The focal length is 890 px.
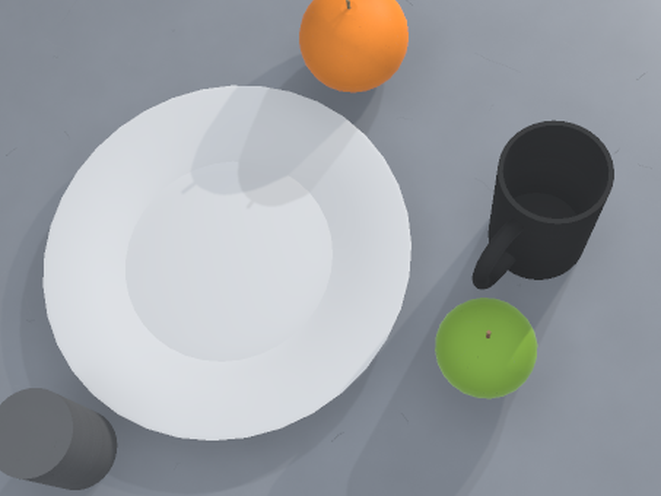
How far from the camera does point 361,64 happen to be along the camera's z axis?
0.614 meters

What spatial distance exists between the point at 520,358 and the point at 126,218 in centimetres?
29.9

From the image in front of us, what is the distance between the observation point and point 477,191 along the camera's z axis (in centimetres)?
63.1

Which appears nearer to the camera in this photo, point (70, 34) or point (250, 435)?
point (250, 435)

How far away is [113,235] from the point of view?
0.643 metres

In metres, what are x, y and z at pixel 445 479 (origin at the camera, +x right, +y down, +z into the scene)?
(0.073, 0.147, 0.568)

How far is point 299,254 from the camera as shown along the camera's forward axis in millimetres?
626

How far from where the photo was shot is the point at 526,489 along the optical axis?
0.560 metres

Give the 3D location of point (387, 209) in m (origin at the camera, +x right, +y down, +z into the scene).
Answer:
(0.039, -0.027, 0.617)

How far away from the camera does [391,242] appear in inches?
23.94

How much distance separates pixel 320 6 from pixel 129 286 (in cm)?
23.9

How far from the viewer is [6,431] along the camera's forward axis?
0.529m

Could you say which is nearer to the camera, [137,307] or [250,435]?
[250,435]

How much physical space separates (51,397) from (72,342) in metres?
0.080

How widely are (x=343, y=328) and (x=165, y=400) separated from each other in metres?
0.128

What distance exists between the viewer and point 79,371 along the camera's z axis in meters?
0.599

